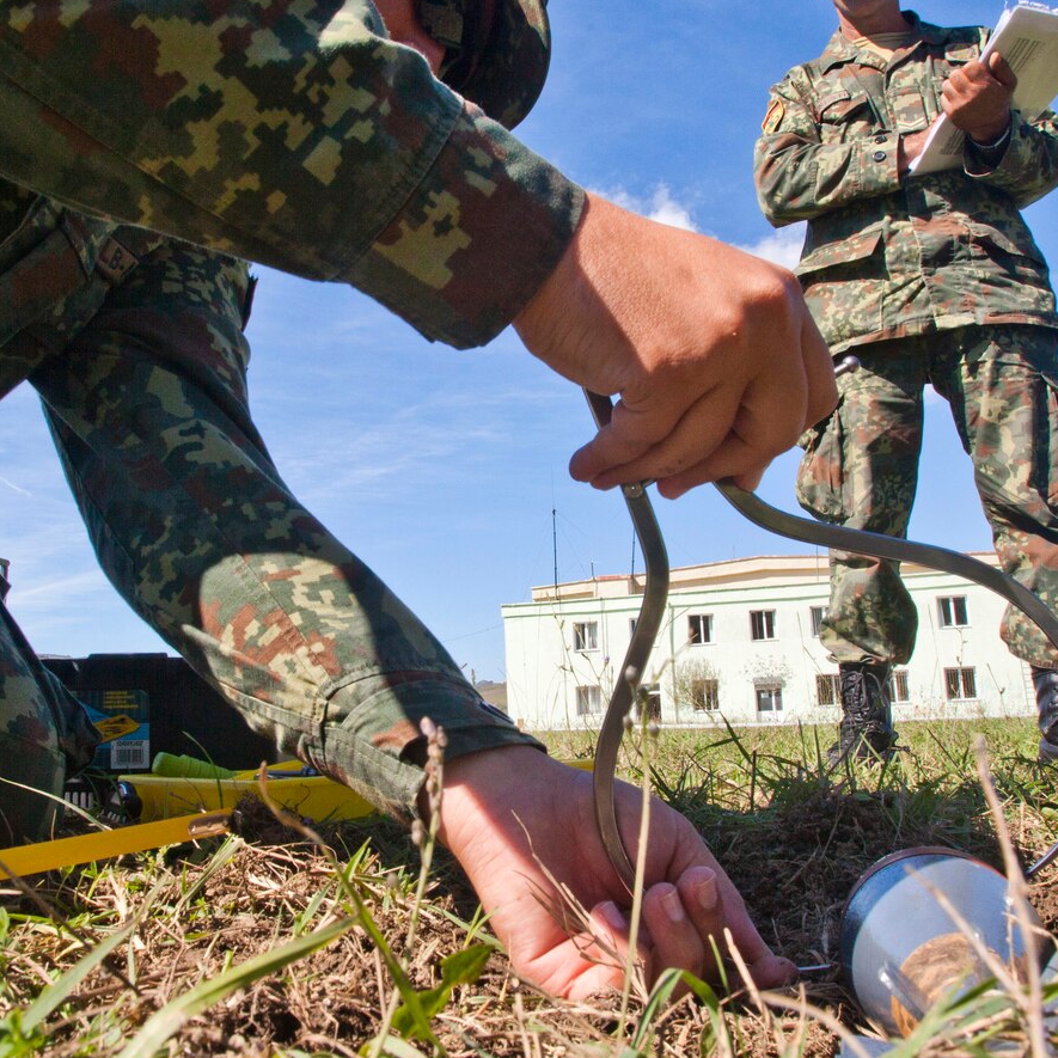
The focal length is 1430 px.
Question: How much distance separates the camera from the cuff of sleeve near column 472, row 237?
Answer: Maybe 61 cm.

